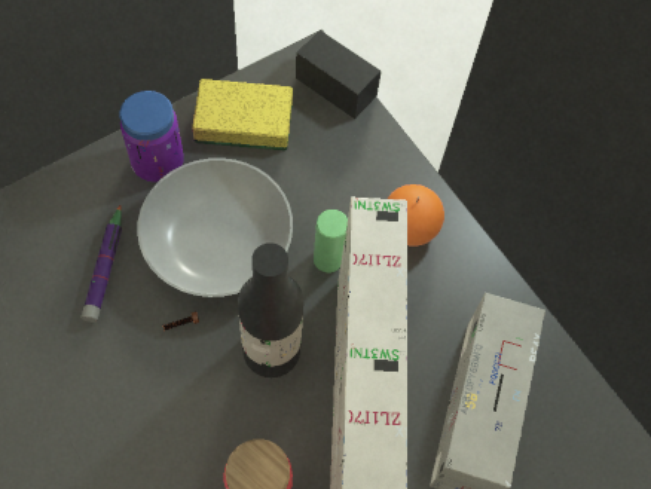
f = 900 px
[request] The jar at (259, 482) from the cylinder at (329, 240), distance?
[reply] In the real scene, the jar at (259, 482) and the cylinder at (329, 240) are separated by 25.3 centimetres, point to point.
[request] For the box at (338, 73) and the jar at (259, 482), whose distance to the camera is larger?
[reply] Between the box at (338, 73) and the jar at (259, 482), the more distant from the lens is the box.
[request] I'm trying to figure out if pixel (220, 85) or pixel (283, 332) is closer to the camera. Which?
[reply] Depth-wise, of pixel (220, 85) and pixel (283, 332), the nearer is pixel (283, 332).
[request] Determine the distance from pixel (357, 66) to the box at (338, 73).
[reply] The distance from pixel (357, 66) to the box at (338, 73) is 2.5 centimetres.
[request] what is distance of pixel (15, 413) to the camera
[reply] The camera is separated from pixel (15, 413) by 90.2 centimetres.
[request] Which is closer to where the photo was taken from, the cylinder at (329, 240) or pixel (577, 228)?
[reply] Checking the cylinder at (329, 240) against pixel (577, 228), the one with less depth is the cylinder at (329, 240).
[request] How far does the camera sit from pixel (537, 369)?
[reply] From the lens, pixel (537, 369) is about 94.7 centimetres away.
